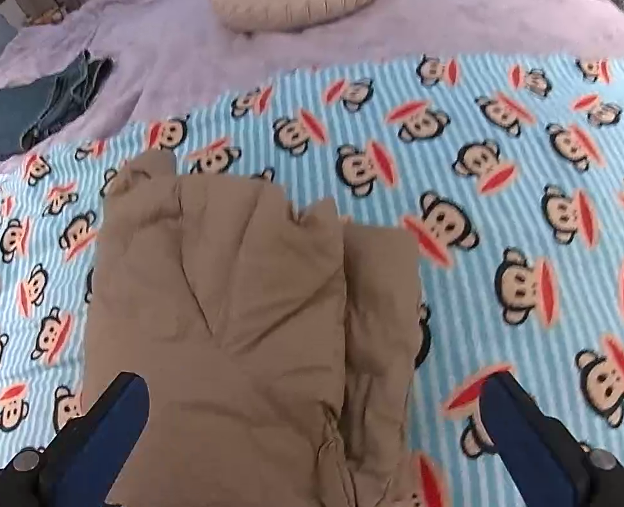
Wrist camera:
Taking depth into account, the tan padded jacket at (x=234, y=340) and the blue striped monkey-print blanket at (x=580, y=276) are 344 mm apart.
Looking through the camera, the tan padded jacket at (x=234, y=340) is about 269 mm away.
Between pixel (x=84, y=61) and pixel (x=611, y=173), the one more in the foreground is pixel (x=611, y=173).
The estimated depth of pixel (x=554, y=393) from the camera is 290 mm.
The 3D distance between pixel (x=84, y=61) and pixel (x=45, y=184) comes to 404 mm.
